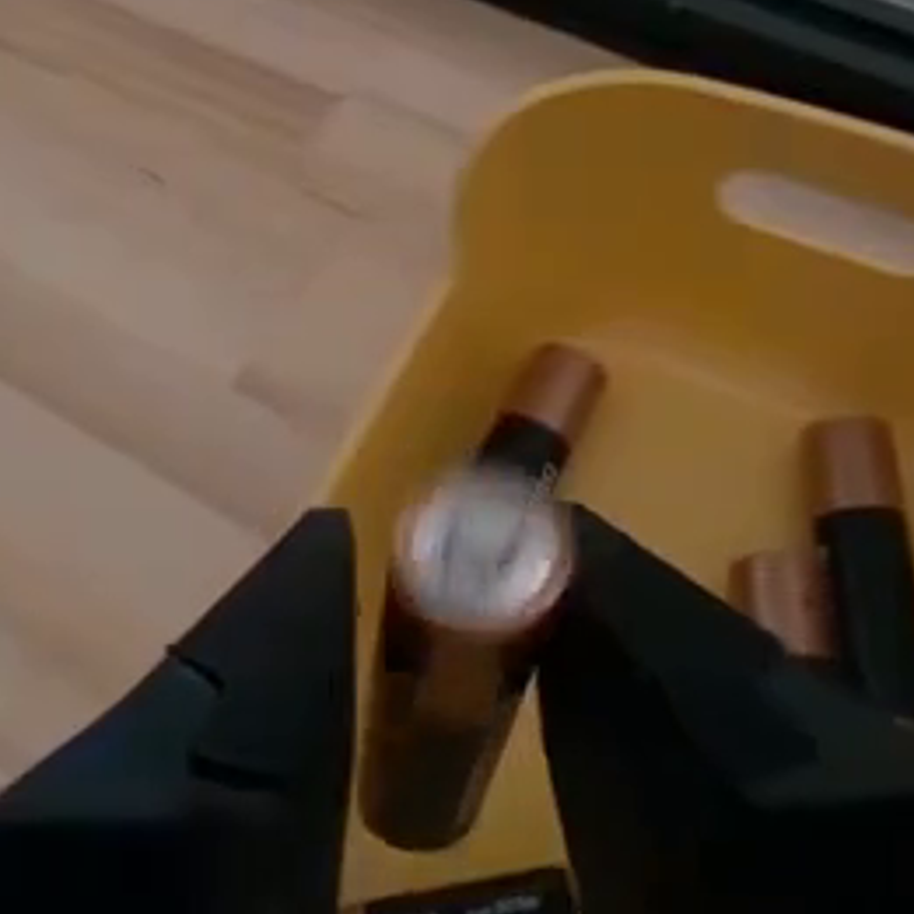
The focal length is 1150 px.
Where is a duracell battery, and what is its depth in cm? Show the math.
Position in the image: (887, 670)
Edge pixels: (830, 581), (913, 566)
Span in the image = sqrt((913 - 830)**2 + (581 - 566)**2) = 84 px
Real span ~ 1.3 cm
Distance = focal length * real span / span in the image = 1150 * 1.3 / 84 = 17.8 cm
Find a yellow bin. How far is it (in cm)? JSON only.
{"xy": [803, 267], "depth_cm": 18.1}
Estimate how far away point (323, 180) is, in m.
0.241
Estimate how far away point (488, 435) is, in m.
0.197
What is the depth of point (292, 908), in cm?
6.4
